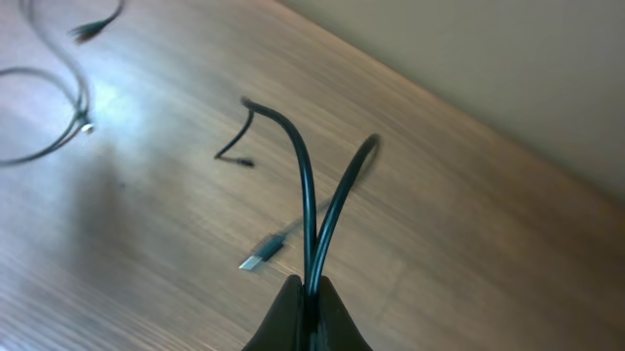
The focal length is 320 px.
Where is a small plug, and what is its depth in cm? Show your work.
Position in the image: (270, 245)
Edges: (244, 269), (281, 235)
Span in the image = √((281 − 244)² + (269 − 235)²) = 50 px
True span ≈ 6.6 cm
Depth = focal length × true span / span in the image = 320 × 6.6 / 50 = 42.2 cm
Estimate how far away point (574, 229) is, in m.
0.526
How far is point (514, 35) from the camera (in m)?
0.417
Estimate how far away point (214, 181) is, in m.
0.440
